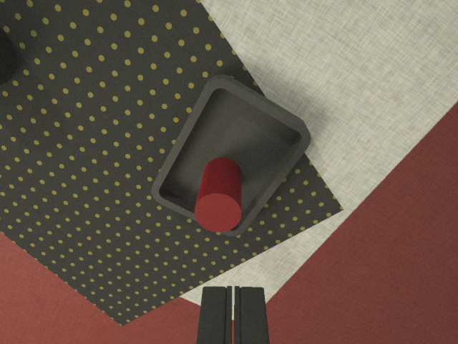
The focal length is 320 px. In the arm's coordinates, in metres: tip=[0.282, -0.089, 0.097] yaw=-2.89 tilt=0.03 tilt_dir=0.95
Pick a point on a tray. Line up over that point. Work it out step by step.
Tray: pixel (235, 141)
Spot straight below the gripper: (238, 157)
Error right in the picture ≈ -0.003 m
Error up in the picture ≈ 0.014 m
Picture right, in the arm's axes = (cos(yaw), sin(yaw)) = (cos(-2.89), sin(-2.89)) = (-0.969, -0.249)
Picture up, in the arm's axes = (-sin(yaw), cos(yaw)) = (0.249, -0.969)
Move = error right · picture right + error up · picture up = -0.003 · (-0.969, -0.249) + 0.014 · (0.249, -0.969) = (0.006, -0.013) m
Goal = tip + move = (0.282, -0.089) + (0.006, -0.013) = (0.288, -0.102) m
Length of the move = √(0.006² + (-0.013)²) = 0.014 m
Lined up before moving (within 0.02 m)? 0.014 < 0.02, so yes
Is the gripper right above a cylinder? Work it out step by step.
Cylinder: pixel (220, 196)
Spot straight below the gripper: (238, 157)
Error right in the picture ≈ -0.012 m
Error up in the picture ≈ -0.002 m
Picture right, in the arm's axes = (cos(yaw), sin(yaw)) = (cos(-2.89), sin(-2.89)) = (-0.969, -0.249)
Picture up, in the arm's axes = (-sin(yaw), cos(yaw)) = (0.249, -0.969)
Move = error right · picture right + error up · picture up = -0.012 · (-0.969, -0.249) + (-0.002) · (0.249, -0.969) = (0.011, 0.005) m
Goal = tip + move = (0.282, -0.089) + (0.011, 0.005) = (0.293, -0.084) m
Length of the move = √(0.011² + 0.005²) = 0.012 m
Lined up (within 0.02 m)? 0.012 < 0.02, so yes
